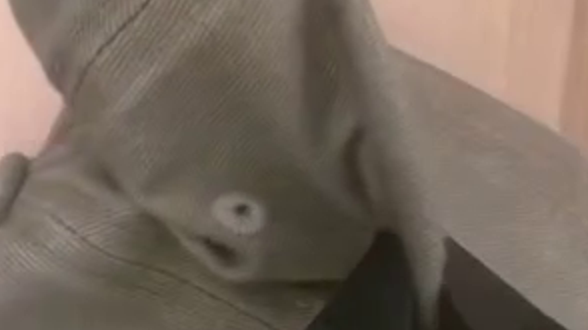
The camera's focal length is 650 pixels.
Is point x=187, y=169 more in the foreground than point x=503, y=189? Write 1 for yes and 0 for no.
1
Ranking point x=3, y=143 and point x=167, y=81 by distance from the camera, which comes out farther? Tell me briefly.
Given point x=3, y=143 and point x=167, y=81, the farther one from the lens is point x=3, y=143.
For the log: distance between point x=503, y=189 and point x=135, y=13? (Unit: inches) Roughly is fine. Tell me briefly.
The direct distance between point x=503, y=189 and point x=135, y=13 works out to 4 inches.
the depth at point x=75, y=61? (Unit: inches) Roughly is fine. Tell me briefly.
Point x=75, y=61 appears at a camera distance of 5 inches.
